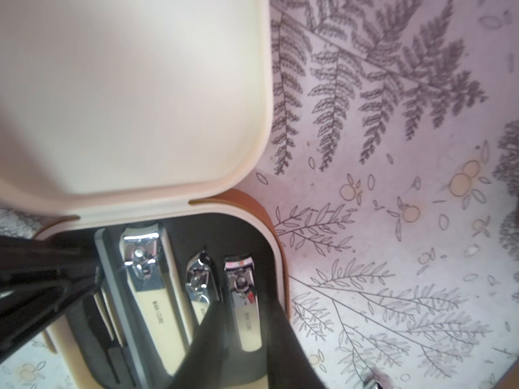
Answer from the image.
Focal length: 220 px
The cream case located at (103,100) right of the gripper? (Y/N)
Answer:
N.
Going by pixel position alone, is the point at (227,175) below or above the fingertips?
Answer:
Above.
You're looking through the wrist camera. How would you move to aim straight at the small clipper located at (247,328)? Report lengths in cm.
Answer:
Right by 0.1 centimeters / down by 0.8 centimeters.
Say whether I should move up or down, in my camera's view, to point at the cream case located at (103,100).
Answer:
Up.
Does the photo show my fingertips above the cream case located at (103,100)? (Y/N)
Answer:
N.
